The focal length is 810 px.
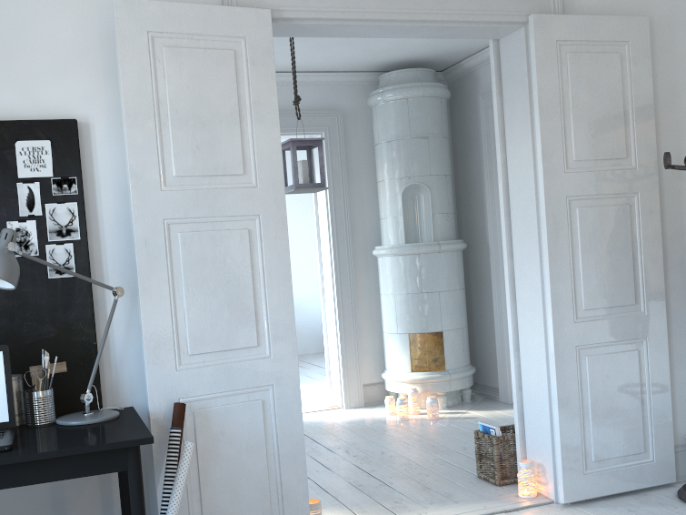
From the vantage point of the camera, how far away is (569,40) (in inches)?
155

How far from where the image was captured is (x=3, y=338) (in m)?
3.04

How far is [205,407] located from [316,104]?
159 inches

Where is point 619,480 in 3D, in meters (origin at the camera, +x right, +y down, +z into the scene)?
(1.36, 1.10, 3.99)

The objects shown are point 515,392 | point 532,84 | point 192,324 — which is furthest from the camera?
point 515,392

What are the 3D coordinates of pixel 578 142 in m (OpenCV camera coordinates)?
(1.12, -0.55, 3.95)

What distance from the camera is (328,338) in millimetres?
6980

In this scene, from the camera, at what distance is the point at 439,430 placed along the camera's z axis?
5.72 m

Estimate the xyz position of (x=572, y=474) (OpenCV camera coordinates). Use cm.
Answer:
(111, 105, 390)

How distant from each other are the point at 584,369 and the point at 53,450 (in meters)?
2.56

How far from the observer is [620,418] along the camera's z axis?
4.00m

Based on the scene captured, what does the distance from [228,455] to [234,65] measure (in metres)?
1.61

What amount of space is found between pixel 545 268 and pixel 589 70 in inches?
38.5

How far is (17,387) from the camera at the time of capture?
9.53 ft

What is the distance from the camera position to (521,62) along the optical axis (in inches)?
158

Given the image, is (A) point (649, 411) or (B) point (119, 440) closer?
(B) point (119, 440)

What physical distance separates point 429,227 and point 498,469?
8.65 ft

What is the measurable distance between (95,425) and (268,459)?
0.84 metres

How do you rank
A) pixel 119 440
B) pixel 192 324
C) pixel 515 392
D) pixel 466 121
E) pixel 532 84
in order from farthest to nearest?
1. pixel 466 121
2. pixel 515 392
3. pixel 532 84
4. pixel 192 324
5. pixel 119 440

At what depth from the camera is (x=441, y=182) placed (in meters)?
6.55

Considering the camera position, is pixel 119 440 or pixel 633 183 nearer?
pixel 119 440

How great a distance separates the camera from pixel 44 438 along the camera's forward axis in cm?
263

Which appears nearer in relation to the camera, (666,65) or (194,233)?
(194,233)
